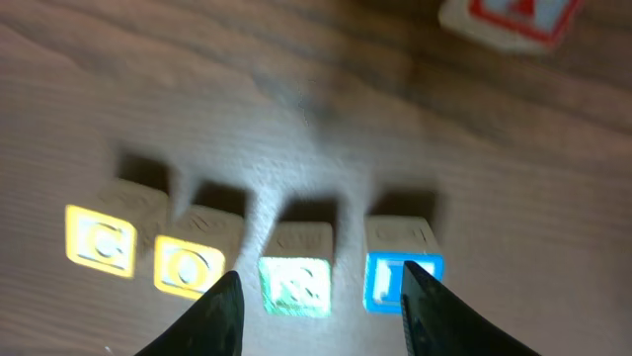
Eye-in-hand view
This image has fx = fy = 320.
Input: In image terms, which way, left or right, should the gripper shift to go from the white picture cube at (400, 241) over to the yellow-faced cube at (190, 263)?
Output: left
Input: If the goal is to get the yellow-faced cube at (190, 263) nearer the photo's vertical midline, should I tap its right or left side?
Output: left
